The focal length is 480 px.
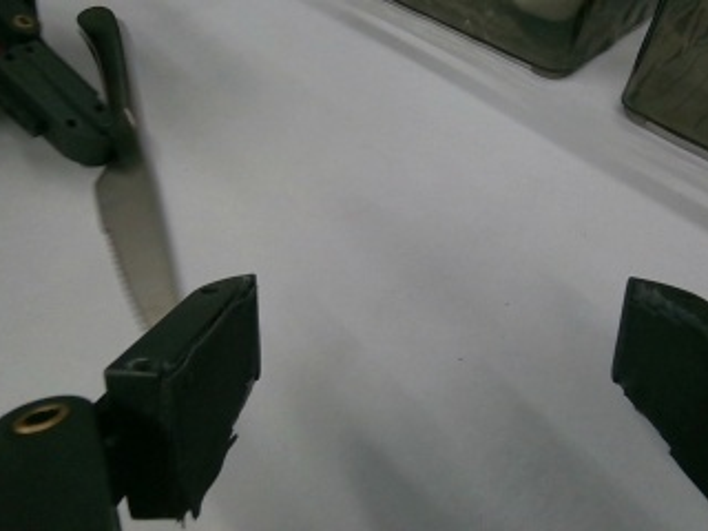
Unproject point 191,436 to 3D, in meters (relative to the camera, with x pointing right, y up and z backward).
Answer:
(-0.022, -0.024, -0.068)

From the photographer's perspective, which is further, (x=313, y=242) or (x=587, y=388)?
(x=313, y=242)

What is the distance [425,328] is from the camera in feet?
0.445

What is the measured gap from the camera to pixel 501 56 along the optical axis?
0.684ft

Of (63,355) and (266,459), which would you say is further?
(63,355)

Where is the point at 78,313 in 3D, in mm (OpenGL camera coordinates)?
(-84, -15, -153)

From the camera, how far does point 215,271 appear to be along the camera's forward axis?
0.157m

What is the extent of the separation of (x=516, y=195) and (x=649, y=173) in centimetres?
4.8

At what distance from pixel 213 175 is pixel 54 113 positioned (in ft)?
0.187

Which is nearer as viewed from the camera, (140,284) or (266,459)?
(266,459)

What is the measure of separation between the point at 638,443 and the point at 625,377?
0.111 ft

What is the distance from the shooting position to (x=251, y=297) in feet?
0.291

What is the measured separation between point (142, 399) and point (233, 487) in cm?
6.6

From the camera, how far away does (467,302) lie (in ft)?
0.456

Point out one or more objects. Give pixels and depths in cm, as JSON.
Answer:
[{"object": "knife", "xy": [136, 237], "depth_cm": 16.9}]

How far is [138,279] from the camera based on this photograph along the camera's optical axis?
0.158m

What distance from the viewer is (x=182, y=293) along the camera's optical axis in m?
0.153

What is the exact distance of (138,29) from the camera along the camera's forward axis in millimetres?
256
